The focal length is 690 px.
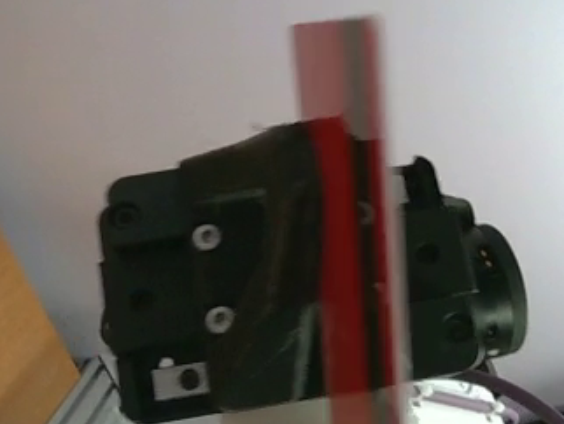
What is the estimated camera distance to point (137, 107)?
74.1cm

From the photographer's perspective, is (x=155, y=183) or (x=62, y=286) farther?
(x=62, y=286)

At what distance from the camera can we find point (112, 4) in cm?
71.5

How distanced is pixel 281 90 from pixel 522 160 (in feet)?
0.85

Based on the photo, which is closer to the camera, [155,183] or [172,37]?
[155,183]

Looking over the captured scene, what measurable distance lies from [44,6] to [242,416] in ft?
2.12

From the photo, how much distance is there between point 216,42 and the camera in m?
0.72

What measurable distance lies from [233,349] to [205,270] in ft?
0.10

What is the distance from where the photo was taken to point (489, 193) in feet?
2.44

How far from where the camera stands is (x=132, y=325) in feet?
0.61

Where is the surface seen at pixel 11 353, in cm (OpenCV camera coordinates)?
(-28.1, 14.6, 68.4)

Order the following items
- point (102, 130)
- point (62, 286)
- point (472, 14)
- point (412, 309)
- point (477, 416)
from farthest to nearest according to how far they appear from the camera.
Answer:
point (62, 286), point (102, 130), point (472, 14), point (477, 416), point (412, 309)

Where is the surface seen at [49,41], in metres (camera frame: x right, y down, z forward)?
(-0.246, -0.180, 0.727)

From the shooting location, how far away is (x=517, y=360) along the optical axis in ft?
2.58

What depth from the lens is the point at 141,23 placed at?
0.72 meters

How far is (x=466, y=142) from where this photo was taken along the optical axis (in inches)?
28.81

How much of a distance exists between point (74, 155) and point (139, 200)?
0.61 metres

